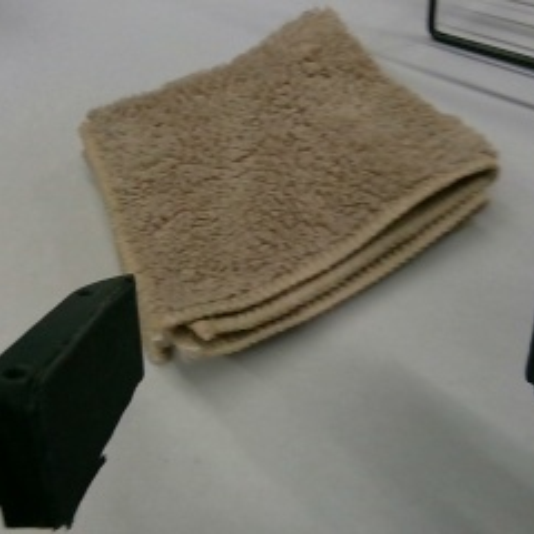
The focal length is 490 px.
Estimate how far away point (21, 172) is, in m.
0.223
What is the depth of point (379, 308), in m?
0.156
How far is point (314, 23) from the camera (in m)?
0.213
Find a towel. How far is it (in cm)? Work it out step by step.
Position in the image: (285, 172)
Opposite edges: (121, 251), (432, 108)
Size in the image = √((432 - 121)² + (251 - 108)²) = 342 px
Physical size ≈ 12.3 cm
Distance = focal length × physical size / size in the image = 490 × 12.3 / 342 = 17.6 cm
